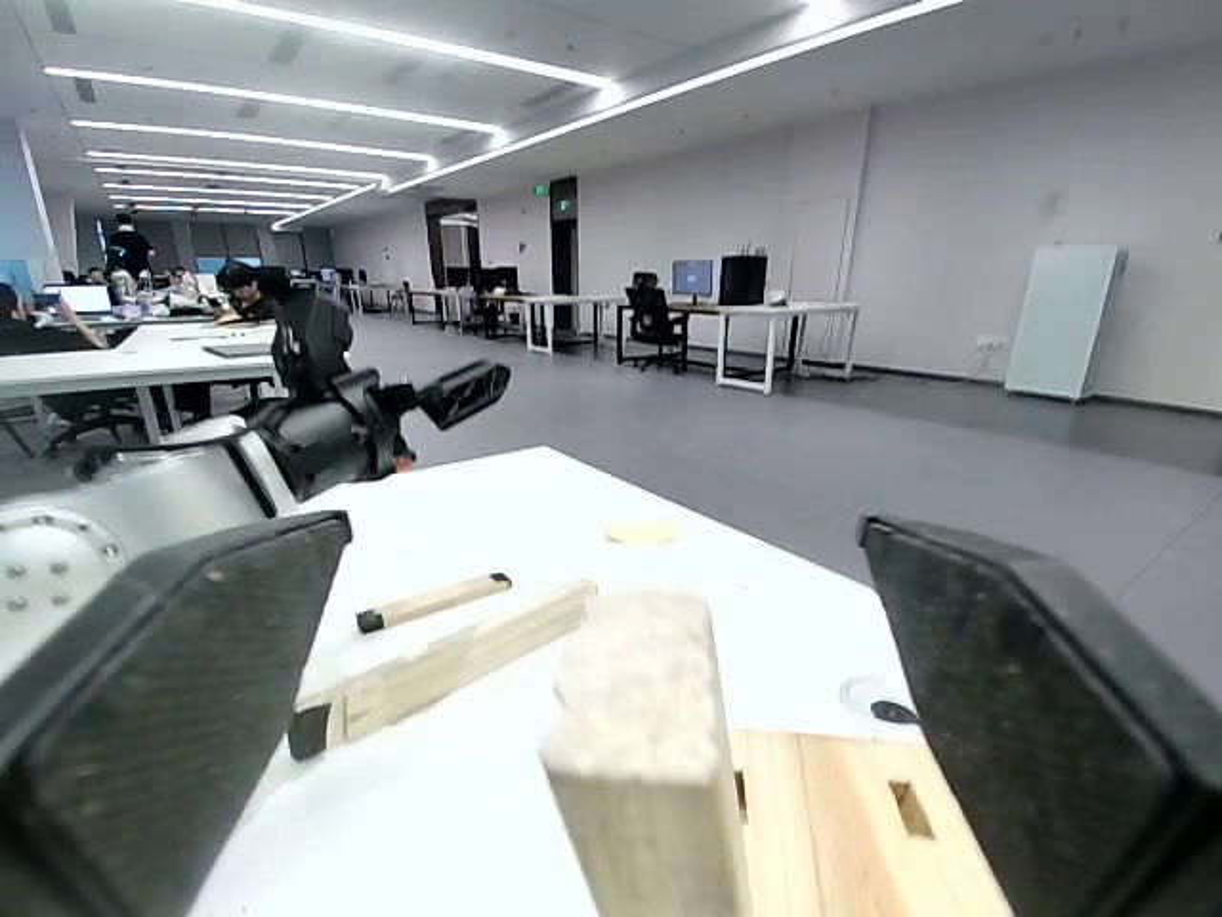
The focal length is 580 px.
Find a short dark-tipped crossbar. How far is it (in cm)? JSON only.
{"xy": [434, 602], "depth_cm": 50.7}
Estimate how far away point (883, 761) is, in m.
0.330
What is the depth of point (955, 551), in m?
0.072
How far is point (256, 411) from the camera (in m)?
0.293
